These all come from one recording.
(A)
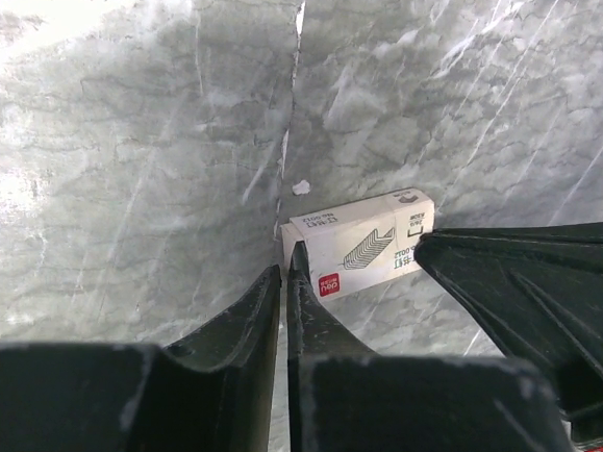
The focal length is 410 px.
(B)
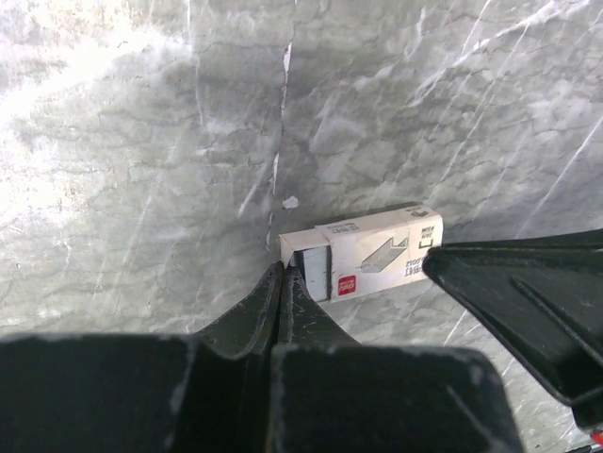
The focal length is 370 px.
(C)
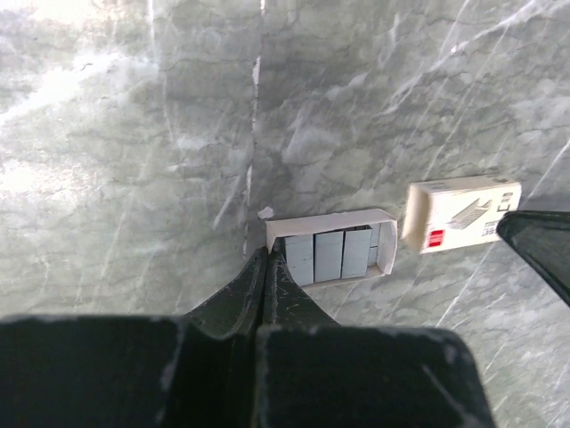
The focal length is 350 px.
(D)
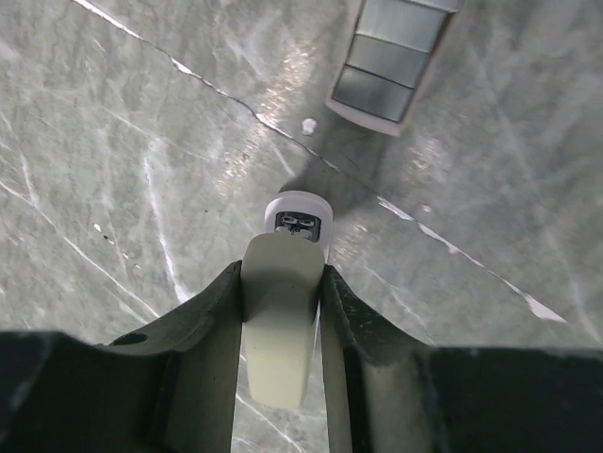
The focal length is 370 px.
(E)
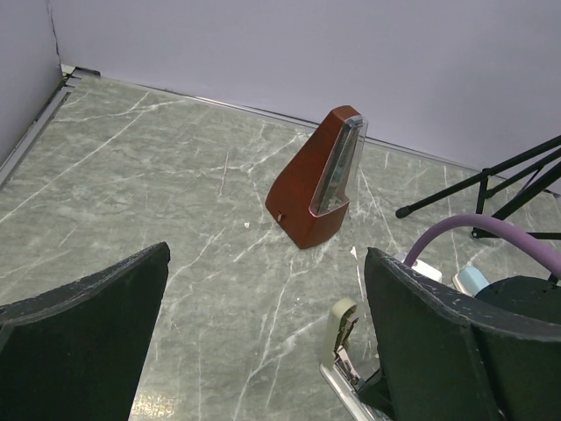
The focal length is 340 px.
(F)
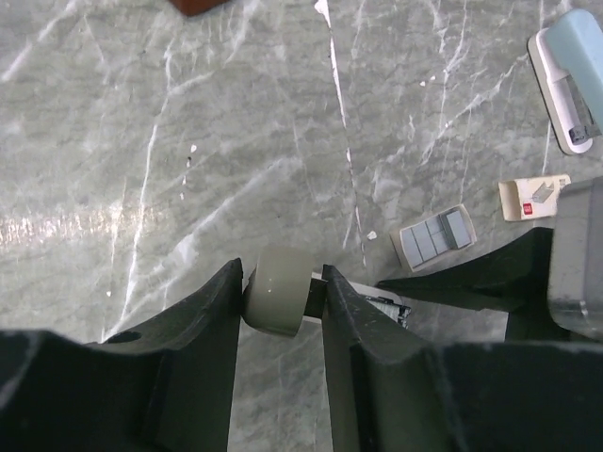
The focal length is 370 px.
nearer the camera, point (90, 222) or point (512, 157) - point (90, 222)
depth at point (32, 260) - 192 mm
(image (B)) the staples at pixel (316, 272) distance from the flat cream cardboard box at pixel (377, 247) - 28 mm
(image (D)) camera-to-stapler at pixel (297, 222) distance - 158 mm
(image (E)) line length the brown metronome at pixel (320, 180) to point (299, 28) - 314 mm
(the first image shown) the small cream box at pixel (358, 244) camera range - 152 mm
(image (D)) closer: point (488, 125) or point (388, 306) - point (488, 125)
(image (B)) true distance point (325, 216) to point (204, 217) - 54 mm
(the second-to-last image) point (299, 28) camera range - 598 mm
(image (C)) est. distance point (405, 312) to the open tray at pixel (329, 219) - 91 mm
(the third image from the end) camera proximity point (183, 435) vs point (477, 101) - point (183, 435)
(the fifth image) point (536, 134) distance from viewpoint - 775 mm
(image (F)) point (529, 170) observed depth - 296 mm
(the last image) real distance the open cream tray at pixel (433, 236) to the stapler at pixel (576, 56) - 178 mm
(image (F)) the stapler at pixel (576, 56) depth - 275 mm
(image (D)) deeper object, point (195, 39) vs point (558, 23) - point (195, 39)
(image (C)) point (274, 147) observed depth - 140 mm
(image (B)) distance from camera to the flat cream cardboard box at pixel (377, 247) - 155 mm
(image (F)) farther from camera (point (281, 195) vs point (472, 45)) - point (472, 45)
